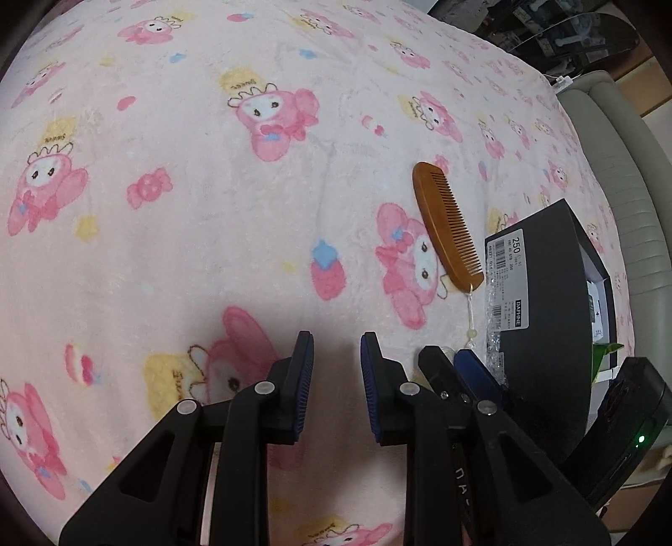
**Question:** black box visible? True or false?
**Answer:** True

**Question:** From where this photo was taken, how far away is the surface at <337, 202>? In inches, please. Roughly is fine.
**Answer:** 7

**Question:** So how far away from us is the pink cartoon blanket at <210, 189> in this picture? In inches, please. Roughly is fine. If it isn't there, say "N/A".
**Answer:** 5

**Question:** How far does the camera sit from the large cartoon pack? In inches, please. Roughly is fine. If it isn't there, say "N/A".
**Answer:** N/A

